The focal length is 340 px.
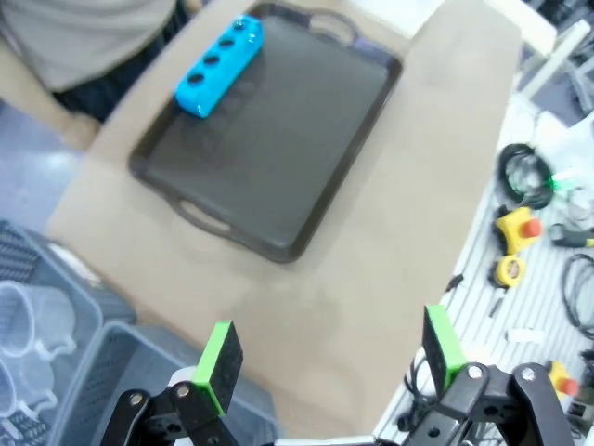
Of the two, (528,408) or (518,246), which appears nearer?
(528,408)

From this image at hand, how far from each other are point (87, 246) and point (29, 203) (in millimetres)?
1379

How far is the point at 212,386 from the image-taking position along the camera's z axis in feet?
0.34

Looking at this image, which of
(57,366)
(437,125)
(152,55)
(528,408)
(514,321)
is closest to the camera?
(528,408)

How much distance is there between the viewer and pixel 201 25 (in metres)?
0.52

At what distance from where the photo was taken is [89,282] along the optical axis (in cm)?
37.8

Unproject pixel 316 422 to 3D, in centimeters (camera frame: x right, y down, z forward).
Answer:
(2.3, 27.6, 42.5)

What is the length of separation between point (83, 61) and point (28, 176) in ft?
4.57

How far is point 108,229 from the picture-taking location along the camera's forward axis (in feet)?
1.47

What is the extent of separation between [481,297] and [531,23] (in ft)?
3.34

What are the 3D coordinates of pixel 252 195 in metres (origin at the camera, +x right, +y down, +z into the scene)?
(-0.066, -0.046, 0.469)

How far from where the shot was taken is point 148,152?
0.46 m

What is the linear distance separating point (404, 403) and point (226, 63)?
2.163ft

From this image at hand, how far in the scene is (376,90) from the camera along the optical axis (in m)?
0.51

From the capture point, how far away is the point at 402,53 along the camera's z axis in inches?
21.07

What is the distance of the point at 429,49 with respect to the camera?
543 millimetres

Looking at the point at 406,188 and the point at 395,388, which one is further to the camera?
the point at 406,188

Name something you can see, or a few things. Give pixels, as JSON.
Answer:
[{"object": "beakers", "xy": [27, 319]}]
